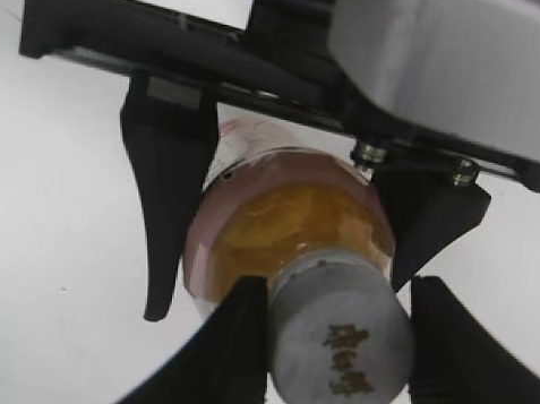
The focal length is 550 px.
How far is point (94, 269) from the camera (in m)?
0.30
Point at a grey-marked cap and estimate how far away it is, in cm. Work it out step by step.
Pixel: (340, 331)
Edges: (270, 337), (412, 337)
Size in the image = 412 − 270 = 142 px
Actual size ≈ 2.7 cm
Distance from the camera = focal length × actual size ÷ size in the image = 550 × 2.7 ÷ 142 = 10.5 cm
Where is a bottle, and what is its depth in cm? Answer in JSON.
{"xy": [290, 216], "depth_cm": 13.7}
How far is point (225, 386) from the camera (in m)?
0.08
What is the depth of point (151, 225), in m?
0.15
